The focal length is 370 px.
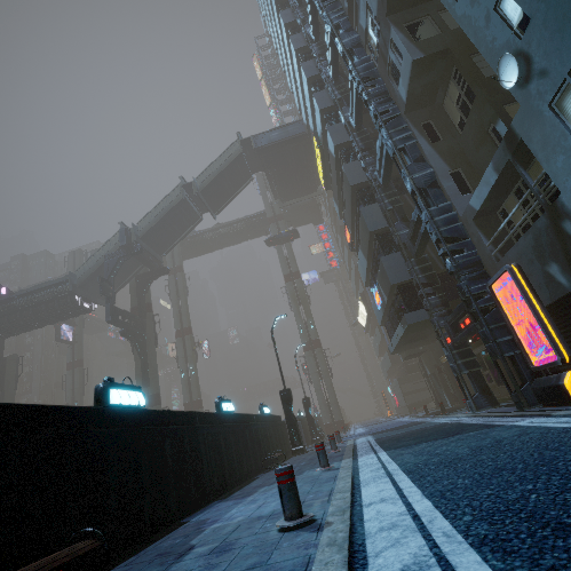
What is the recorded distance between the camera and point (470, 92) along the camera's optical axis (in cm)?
1423

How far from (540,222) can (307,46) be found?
20.9m

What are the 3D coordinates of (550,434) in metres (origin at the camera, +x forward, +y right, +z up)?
(6.10, 4.12, -2.27)

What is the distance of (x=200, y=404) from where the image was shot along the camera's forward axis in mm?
44095

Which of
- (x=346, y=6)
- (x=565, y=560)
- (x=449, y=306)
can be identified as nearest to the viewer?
(x=565, y=560)

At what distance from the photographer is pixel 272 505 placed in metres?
6.27

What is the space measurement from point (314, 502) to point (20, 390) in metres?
85.4

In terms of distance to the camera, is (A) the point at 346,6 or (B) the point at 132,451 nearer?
(B) the point at 132,451

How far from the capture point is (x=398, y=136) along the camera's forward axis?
1384 cm

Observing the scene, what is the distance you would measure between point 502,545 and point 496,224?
13.9 metres

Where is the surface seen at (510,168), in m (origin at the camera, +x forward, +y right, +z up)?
(11.34, 6.96, 3.66)

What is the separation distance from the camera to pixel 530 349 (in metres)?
10.3

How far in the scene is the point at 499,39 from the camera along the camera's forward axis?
935 cm

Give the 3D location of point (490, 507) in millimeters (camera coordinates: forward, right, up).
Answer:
(3344, 1724, -1853)

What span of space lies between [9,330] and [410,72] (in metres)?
39.6

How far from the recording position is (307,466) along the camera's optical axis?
451 inches

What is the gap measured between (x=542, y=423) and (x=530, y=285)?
3.43 meters

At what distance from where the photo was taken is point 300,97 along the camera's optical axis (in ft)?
95.8

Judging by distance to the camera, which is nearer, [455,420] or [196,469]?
[196,469]

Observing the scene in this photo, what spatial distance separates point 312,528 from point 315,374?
130ft

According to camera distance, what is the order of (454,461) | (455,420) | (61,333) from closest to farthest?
(454,461) < (455,420) < (61,333)

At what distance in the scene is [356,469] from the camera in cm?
812

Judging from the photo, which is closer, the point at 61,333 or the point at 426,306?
the point at 426,306
